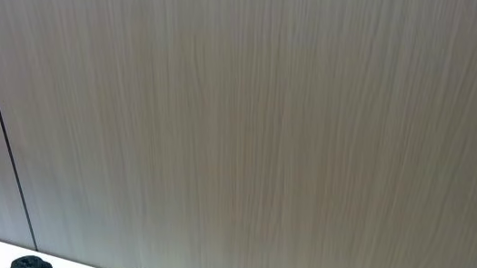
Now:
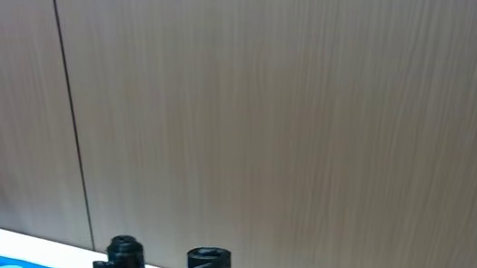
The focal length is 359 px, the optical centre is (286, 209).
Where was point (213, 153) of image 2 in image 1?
[152, 149]
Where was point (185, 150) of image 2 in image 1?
[122, 144]
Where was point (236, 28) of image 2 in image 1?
[168, 3]
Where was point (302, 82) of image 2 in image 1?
[246, 70]
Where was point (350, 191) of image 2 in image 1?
[304, 196]
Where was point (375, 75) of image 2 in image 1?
[330, 65]
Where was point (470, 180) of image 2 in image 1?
[437, 189]
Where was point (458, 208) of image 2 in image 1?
[423, 220]
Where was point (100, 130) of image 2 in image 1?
[27, 118]
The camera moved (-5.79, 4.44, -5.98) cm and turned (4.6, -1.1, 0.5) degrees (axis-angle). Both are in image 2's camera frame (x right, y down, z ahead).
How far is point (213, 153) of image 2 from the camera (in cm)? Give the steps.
Match in image 1: (152, 149)
Lens distortion: small
Without the rotation = (152, 149) rotated by (-4.6, 1.1, -0.5) degrees = (161, 180)
Parallax in x = 161 - 213 = -52 px
Pixels from centre = 161 - 286 = -125 px
Depth = (focal length * move right - pixels from centre * move ahead) / parallax = (359 * (-5.79) - (-125) * (-5.98)) / (-52) = (-2078.61 - 747.5) / (-52) = -2826.11 / (-52) = 54.3 cm
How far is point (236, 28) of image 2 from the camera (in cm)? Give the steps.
Match in image 1: (168, 3)
Lens distortion: small
Without the rotation = (168, 3) rotated by (-4.6, 1.1, -0.5) degrees = (179, 42)
Parallax in x = 179 - 236 = -57 px
Pixels from centre = 179 - 286 = -107 px
Depth = (focal length * move right - pixels from centre * move ahead) / parallax = (359 * (-5.79) - (-107) * (-5.98)) / (-57) = (-2078.61 - 639.86) / (-57) = -2718.47 / (-57) = 47.7 cm
